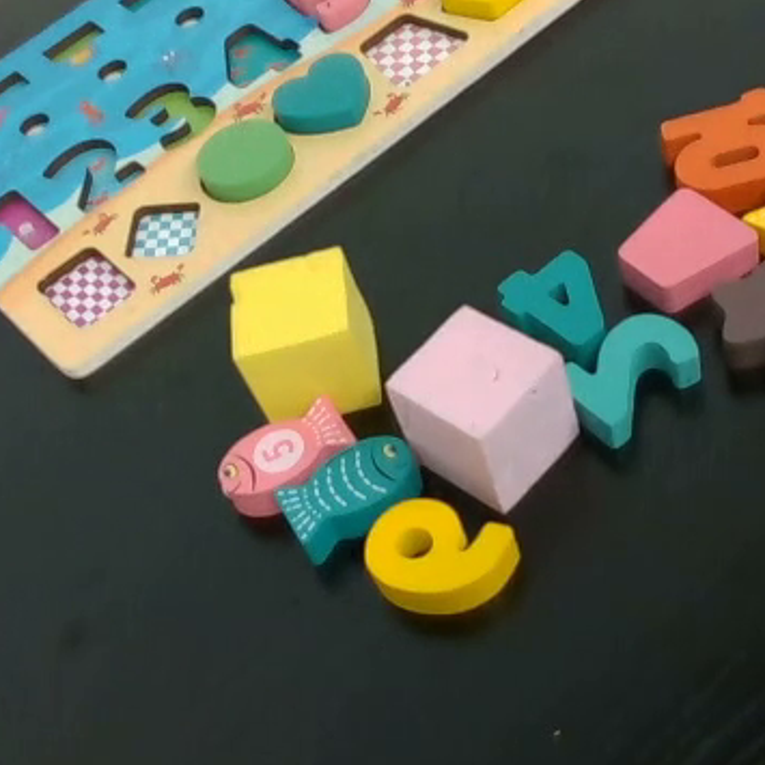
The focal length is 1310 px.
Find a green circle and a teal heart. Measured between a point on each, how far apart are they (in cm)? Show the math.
Green circle: at (246, 158), depth ≈ 48.6 cm
Teal heart: at (328, 100), depth ≈ 49.0 cm
Gap across the image ≈ 3.7 cm
Depth gap = 49.0 − 48.6 = 0.4 cm
Distance = √(gap across the image² + depth gap²) = √(3.7² + 0.4²) = 3.7 cm
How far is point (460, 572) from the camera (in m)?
0.351
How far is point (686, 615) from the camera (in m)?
0.333
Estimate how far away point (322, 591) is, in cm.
37.2
